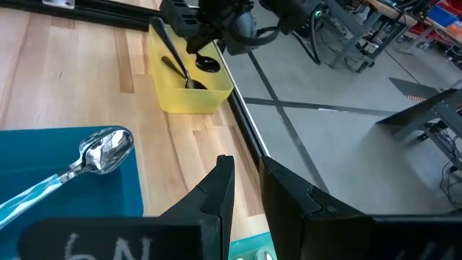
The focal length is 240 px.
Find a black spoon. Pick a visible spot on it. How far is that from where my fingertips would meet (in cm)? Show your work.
Where the fingertips would meet: at (252, 169), depth ≈ 10.9 cm
Black spoon: at (207, 64), depth ≈ 43.4 cm
Ahead = object depth - fingertip depth = 43.4 - 10.9 = 32.5 cm
Right of the fingertips ≈ -5.1 cm
Down from the fingertips ≈ -13.8 cm
Distance = √(ahead² + right² + down²) = √(32.5² + (-5.1)² + (-13.8)²) = 35.7 cm
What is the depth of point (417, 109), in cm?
233.3
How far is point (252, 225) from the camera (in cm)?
34.2
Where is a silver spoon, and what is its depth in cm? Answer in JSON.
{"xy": [105, 148], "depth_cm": 25.9}
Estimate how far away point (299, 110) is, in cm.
214.5
